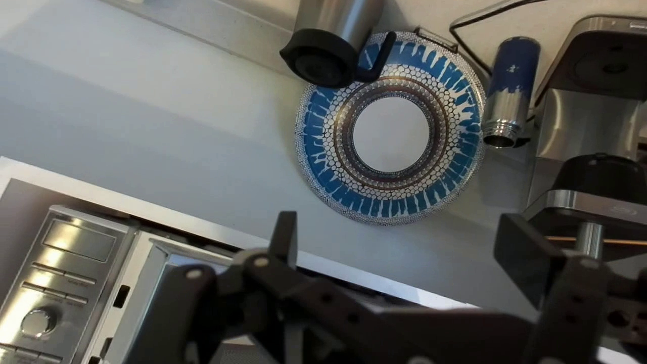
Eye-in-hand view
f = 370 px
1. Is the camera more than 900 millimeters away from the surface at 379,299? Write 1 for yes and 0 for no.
0
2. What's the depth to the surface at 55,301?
~395 millimeters
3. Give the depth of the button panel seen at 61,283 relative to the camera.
~400 millimeters
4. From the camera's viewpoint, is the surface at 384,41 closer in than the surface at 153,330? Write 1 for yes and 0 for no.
0
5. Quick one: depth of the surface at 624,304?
~112 millimeters
